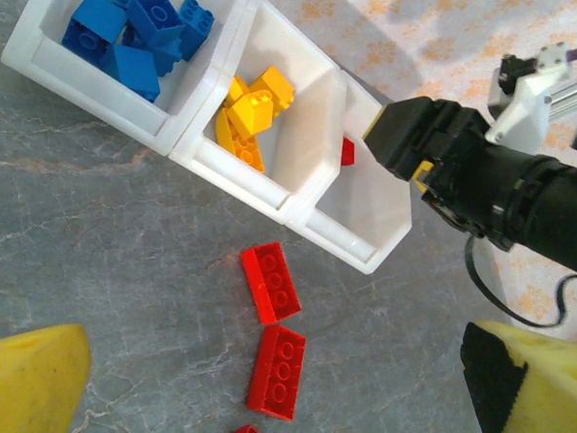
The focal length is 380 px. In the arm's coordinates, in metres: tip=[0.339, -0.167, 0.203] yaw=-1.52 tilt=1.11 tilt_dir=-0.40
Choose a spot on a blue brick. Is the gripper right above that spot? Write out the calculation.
Blue brick: at (198, 20)
Where the gripper would land: (62, 377)
Gap right in the image ≈ 0.034 m
Gap up in the image ≈ 0.297 m
Image right, in the arm's axes = (cos(yaw), sin(yaw)) = (cos(-1.52), sin(-1.52)) = (0.051, -0.999)
Image up, in the arm's axes = (-sin(yaw), cos(yaw)) = (0.999, 0.051)
Move = gap right · image right + gap up · image up = 0.034 · (0.051, -0.999) + 0.297 · (0.999, 0.051) = (0.298, -0.019) m
Goal = tip + move = (0.339, -0.167) + (0.298, -0.019) = (0.637, -0.186) m
Length of the move = √(0.298² + (-0.019)²) = 0.299 m
Lined up (within 0.02 m)? 0.299 ≥ 0.02, so no
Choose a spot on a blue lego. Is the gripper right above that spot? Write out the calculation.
Blue lego: at (97, 21)
Where the gripper would land: (62, 377)
Gap right in the image ≈ -0.043 m, after correcting for the viewing angle (in raw pixels, the point is right of the landing spot)
Gap up in the image ≈ 0.240 m
Image right, in the arm's axes = (cos(yaw), sin(yaw)) = (cos(-1.52), sin(-1.52)) = (0.051, -0.999)
Image up, in the arm's axes = (-sin(yaw), cos(yaw)) = (0.999, 0.051)
Move = gap right · image right + gap up · image up = -0.043 · (0.051, -0.999) + 0.240 · (0.999, 0.051) = (0.238, 0.055) m
Goal = tip + move = (0.339, -0.167) + (0.238, 0.055) = (0.577, -0.112) m
Length of the move = √(0.238² + 0.055²) = 0.244 m
Lined up (within 0.02 m)? 0.244 ≥ 0.02, so no
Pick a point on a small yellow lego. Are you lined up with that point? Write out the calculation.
Small yellow lego: at (271, 79)
Where the gripper would land: (62, 377)
Gap right in the image ≈ 0.125 m
Gap up in the image ≈ 0.285 m
Image right, in the arm's axes = (cos(yaw), sin(yaw)) = (cos(-1.52), sin(-1.52)) = (0.051, -0.999)
Image up, in the arm's axes = (-sin(yaw), cos(yaw)) = (0.999, 0.051)
Move = gap right · image right + gap up · image up = 0.125 · (0.051, -0.999) + 0.285 · (0.999, 0.051) = (0.291, -0.110) m
Goal = tip + move = (0.339, -0.167) + (0.291, -0.110) = (0.630, -0.277) m
Length of the move = √(0.291² + (-0.110)²) = 0.311 m
Lined up (within 0.02 m)? 0.311 ≥ 0.02, so no
